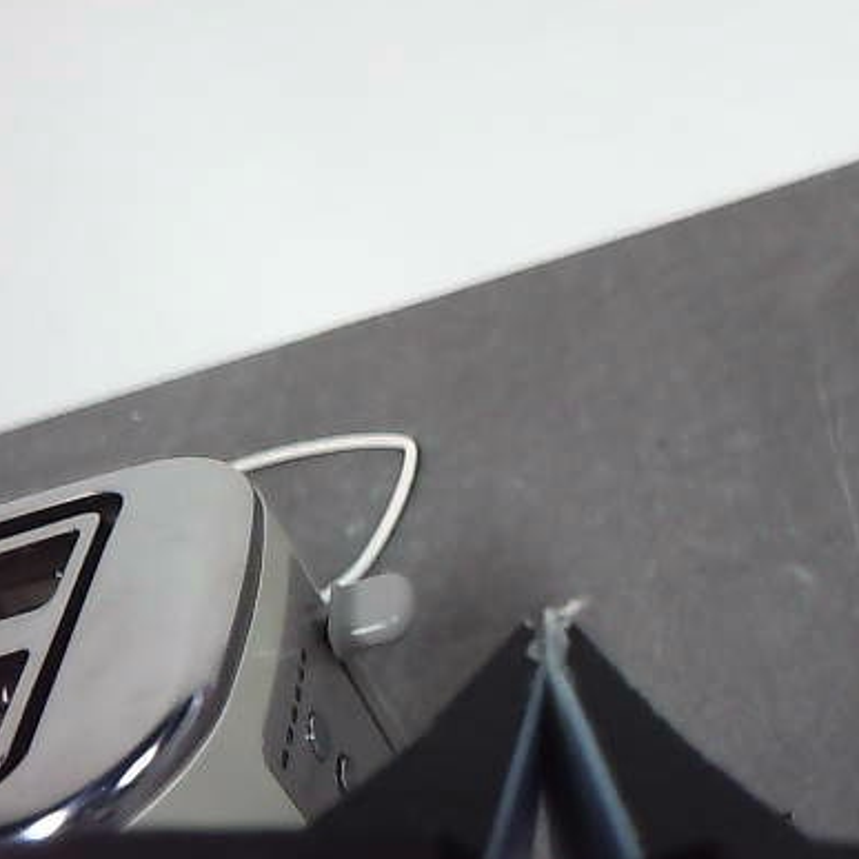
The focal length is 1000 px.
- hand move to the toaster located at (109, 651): 119 mm to the left, then 73 mm down, then 112 mm forward
